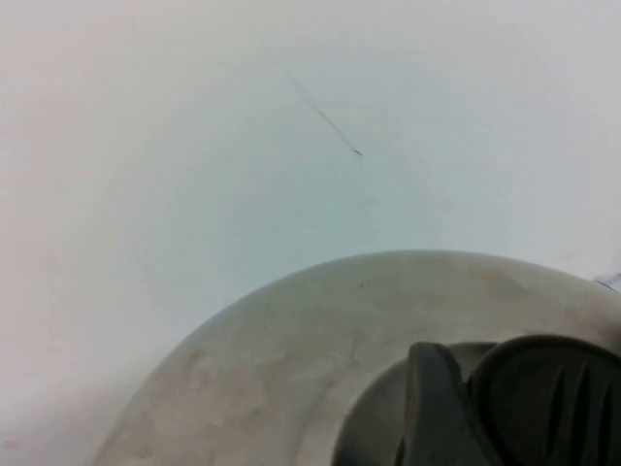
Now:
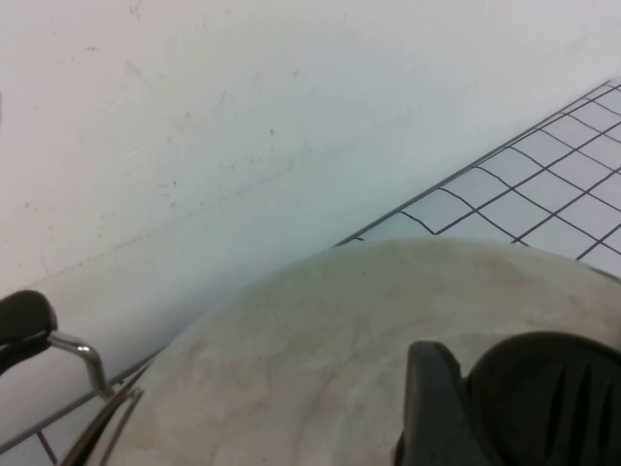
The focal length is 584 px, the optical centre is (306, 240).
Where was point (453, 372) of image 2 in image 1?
on the gripper
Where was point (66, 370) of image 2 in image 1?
out of view
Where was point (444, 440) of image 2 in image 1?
on the gripper
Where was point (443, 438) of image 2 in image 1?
on the gripper
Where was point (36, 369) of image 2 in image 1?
out of view
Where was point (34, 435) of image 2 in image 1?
out of view
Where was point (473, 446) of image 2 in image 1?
on the gripper
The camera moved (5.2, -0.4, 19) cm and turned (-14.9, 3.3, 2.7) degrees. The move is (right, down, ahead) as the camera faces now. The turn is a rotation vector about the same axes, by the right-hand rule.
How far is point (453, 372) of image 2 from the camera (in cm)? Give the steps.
In image 1: it moves with the camera, so can't triangulate
Depth ≈ 9.7 cm
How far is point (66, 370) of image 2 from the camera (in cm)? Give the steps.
In image 1: out of view, so can't triangulate
Depth ≈ 35.5 cm
